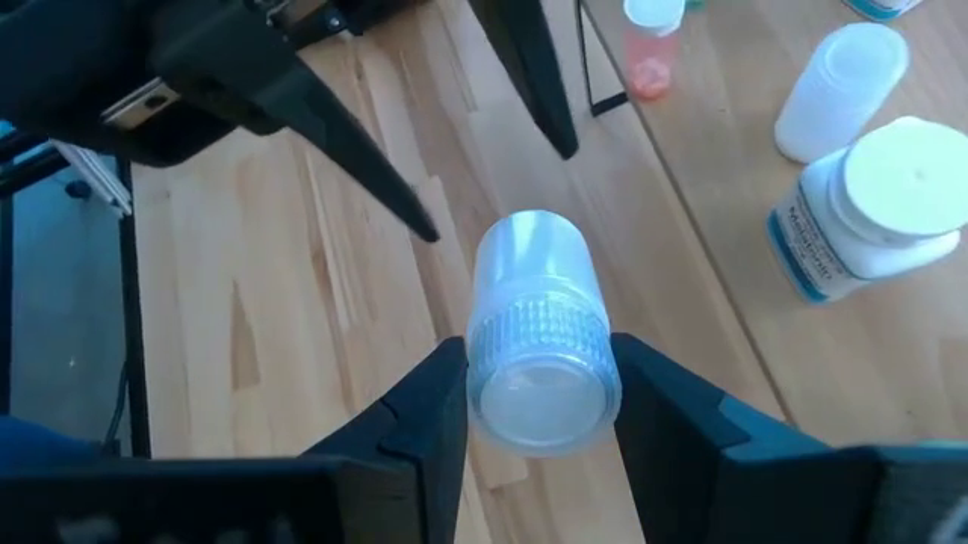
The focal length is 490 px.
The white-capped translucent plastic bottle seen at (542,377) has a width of 29 mm.
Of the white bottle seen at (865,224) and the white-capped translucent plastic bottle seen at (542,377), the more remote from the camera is the white bottle.
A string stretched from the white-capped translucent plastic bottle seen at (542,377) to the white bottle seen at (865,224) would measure 135 mm.
